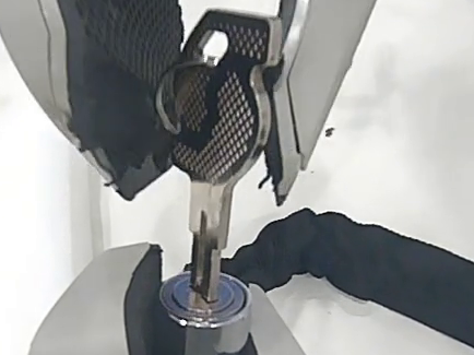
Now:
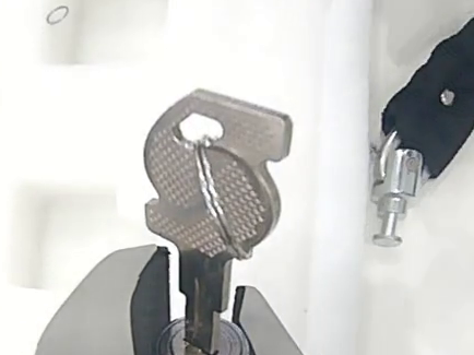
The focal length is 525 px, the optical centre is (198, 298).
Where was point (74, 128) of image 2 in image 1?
out of view
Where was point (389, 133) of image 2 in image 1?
out of view
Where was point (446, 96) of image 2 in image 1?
hidden
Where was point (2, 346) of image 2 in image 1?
out of view
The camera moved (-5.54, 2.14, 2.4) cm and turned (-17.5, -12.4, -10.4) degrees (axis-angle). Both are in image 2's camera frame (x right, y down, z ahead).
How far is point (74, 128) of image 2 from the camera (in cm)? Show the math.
Match in image 1: out of view, so can't triangulate
Depth ≈ 20.0 cm
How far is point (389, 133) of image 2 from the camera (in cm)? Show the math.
Match in image 1: out of view, so can't triangulate
Depth ≈ 19.4 cm
